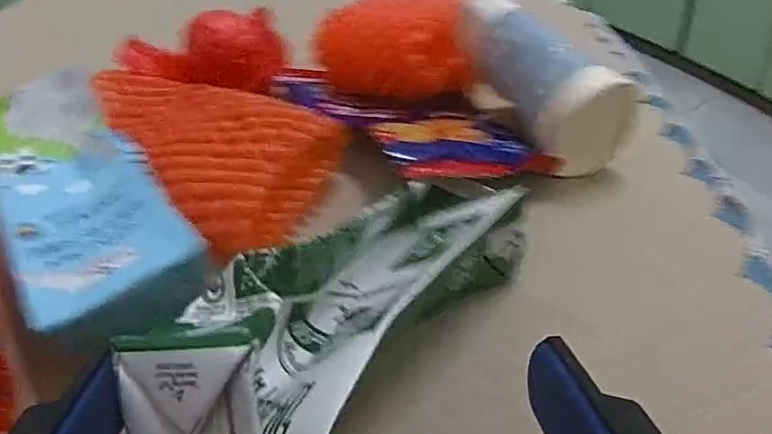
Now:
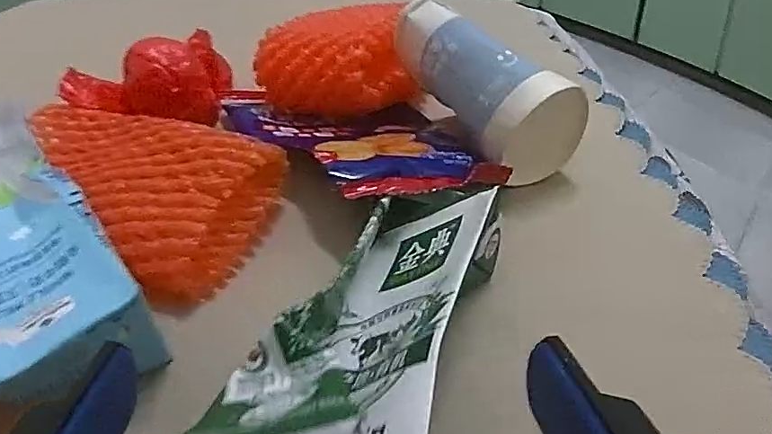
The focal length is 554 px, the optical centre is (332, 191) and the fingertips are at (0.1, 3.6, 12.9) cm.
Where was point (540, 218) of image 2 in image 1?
[586, 210]
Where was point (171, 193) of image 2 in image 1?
[233, 158]
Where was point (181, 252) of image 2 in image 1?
[241, 213]
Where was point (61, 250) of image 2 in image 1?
[122, 205]
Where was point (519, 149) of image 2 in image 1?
[568, 140]
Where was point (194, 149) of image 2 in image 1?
[256, 118]
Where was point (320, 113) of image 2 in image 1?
[377, 95]
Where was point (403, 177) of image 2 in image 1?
[460, 161]
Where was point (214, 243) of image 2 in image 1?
[271, 209]
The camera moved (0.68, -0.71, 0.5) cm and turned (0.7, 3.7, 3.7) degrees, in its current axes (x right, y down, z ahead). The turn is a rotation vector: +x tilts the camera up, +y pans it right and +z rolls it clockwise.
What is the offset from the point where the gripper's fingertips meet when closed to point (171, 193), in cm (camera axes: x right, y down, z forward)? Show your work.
In image 1: (233, 158)
Lens distortion: too large to triangulate
Estimated depth ≈ 17.8 cm
Right of the camera ≈ -5.4 cm
Down from the camera ≈ 0.1 cm
From the fingertips = (right, down, depth) − fingertips = (-5.4, 0.1, 17.8) − (0.1, 3.6, 12.9) = (-5.5, -3.5, 4.9) cm
Between the fingers? no
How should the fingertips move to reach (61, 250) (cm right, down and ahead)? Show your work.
In image 1: (122, 205)
Lens distortion: too large to triangulate
Estimated depth ≈ 14.2 cm
Right of the camera ≈ -7.6 cm
Down from the camera ≈ 1.6 cm
From the fingertips = (right, down, depth) − fingertips = (-7.6, 1.6, 14.2) − (0.1, 3.6, 12.9) = (-7.7, -2.0, 1.3) cm
Between the fingers? no
